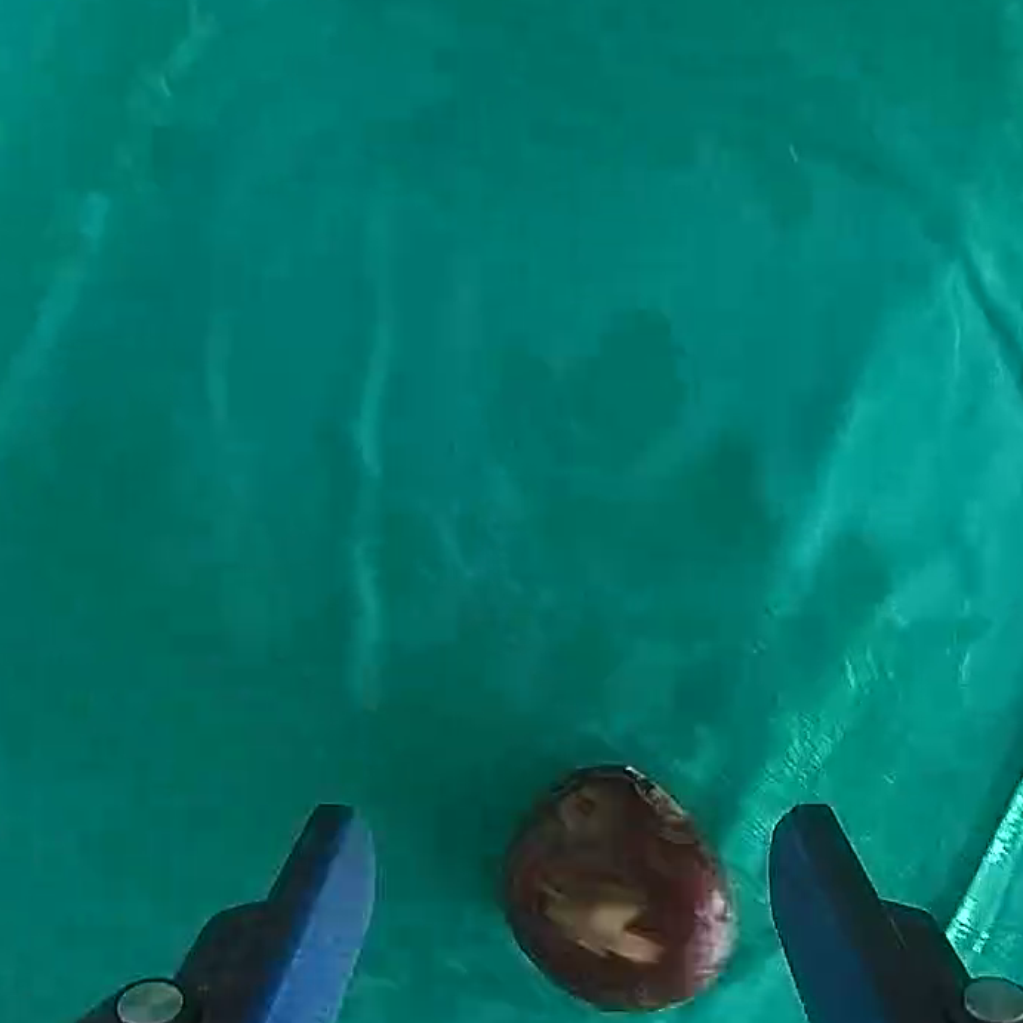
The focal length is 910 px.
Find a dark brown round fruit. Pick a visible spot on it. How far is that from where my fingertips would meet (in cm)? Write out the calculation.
Where the fingertips would meet: at (574, 844), depth ≈ 12.9 cm
Dark brown round fruit: at (618, 902), depth ≈ 16.8 cm
Forward = object depth − fingertip depth = 16.8 − 12.9 = 3.9 cm
Right of the fingertips ≈ 0.9 cm
Down from the fingertips ≈ 2.3 cm
Total distance = √(forward² + right² + down²) = √(3.9² + 0.9² + 2.3²) = 4.6 cm
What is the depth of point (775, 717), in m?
0.195
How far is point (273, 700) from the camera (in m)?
0.197
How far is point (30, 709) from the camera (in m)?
0.198
